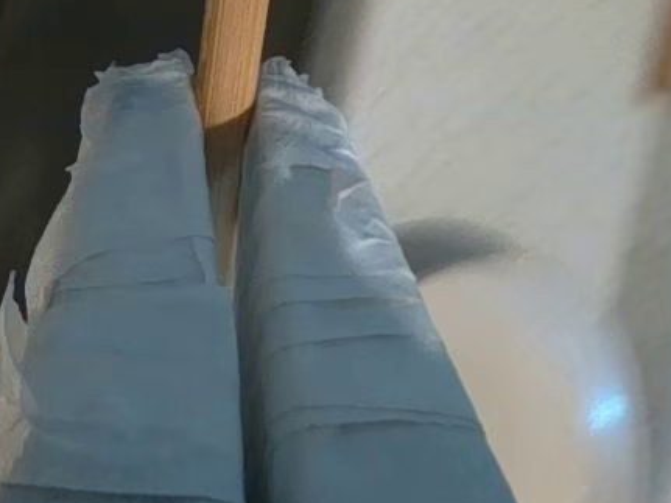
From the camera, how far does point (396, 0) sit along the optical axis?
300 millimetres

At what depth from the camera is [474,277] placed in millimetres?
342

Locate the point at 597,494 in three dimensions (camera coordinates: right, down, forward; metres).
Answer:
(0.087, 0.083, 0.383)

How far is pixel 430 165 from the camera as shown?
12.72 inches

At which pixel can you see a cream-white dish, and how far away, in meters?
[565,415], 0.368 meters

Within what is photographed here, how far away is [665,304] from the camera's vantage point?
402 millimetres

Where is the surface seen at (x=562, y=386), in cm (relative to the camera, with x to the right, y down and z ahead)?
(7.3, 4.4, 36.6)

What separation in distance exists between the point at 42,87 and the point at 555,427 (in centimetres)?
22.3

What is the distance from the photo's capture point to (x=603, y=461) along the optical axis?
381 millimetres

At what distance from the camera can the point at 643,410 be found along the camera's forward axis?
1.320 ft

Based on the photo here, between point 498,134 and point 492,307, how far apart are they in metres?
0.056

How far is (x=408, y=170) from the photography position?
0.317 meters

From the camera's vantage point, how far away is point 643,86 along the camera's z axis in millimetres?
399

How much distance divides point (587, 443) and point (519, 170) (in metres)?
0.097
